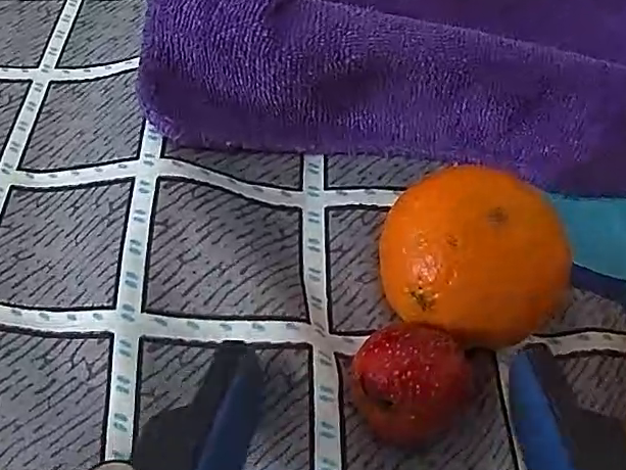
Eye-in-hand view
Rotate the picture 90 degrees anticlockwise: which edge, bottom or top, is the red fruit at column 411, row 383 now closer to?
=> top
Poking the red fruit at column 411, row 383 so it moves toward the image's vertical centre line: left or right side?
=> right
